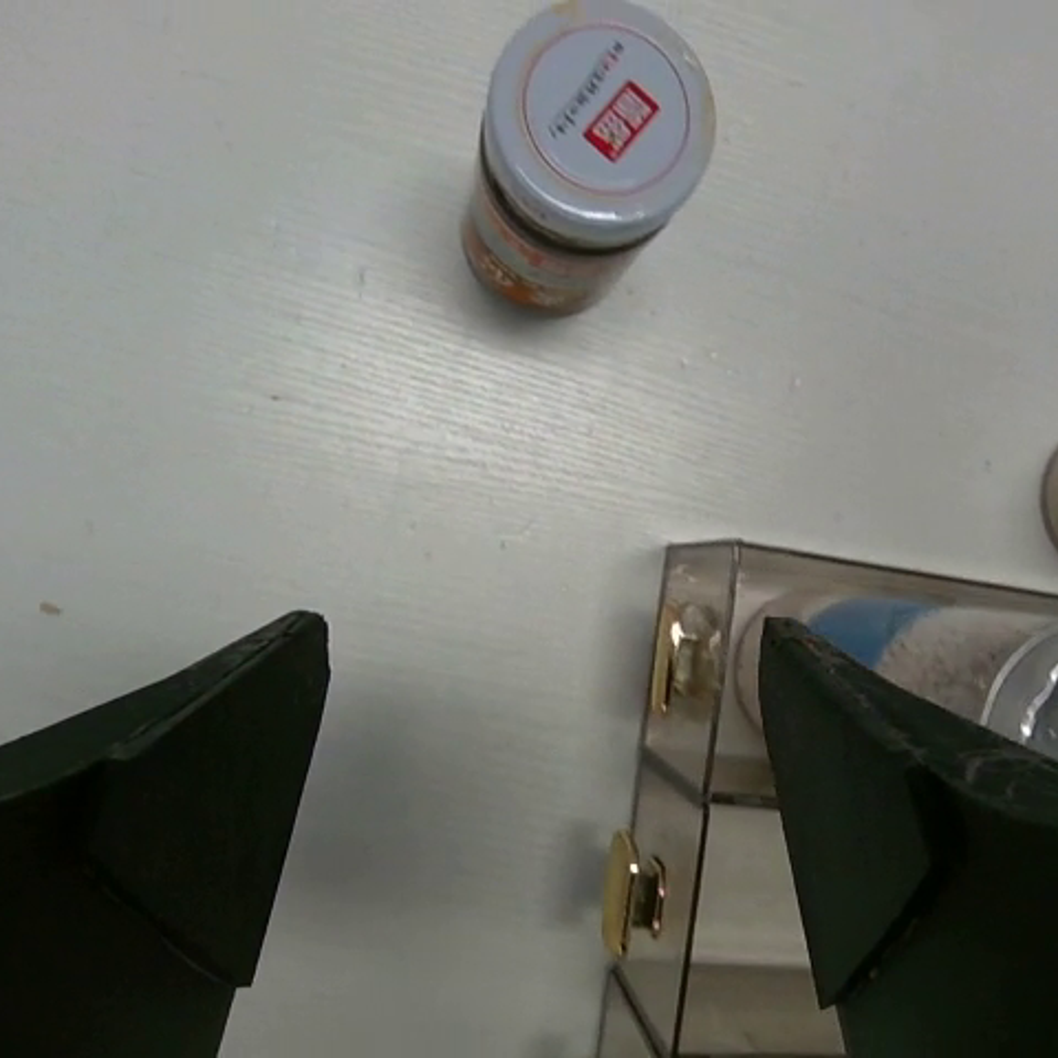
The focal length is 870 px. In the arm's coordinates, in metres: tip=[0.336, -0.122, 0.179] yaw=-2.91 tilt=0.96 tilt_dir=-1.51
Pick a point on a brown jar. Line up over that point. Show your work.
Brown jar: at (587, 155)
Spot straight below the gripper: (447, 607)
Error right in the image ≈ 0.025 m
Error up in the image ≈ 0.120 m
Image right, in the arm's axes = (cos(yaw), sin(yaw)) = (cos(-2.91), sin(-2.91)) = (-0.973, -0.230)
Image up, in the arm's axes = (-sin(yaw), cos(yaw)) = (0.230, -0.973)
Move = error right × image right + error up × image up = 0.025 × (-0.973, -0.230) + 0.120 × (0.230, -0.973) = (0.003, -0.123) m
New position = tip + move = (0.336, -0.122) + (0.003, -0.123) = (0.339, -0.245) m
Distance to move = √(0.003² + (-0.123)²) = 0.123 m
Lined up to begin with (within 0.02 m)? 0.123 ≥ 0.02, so no
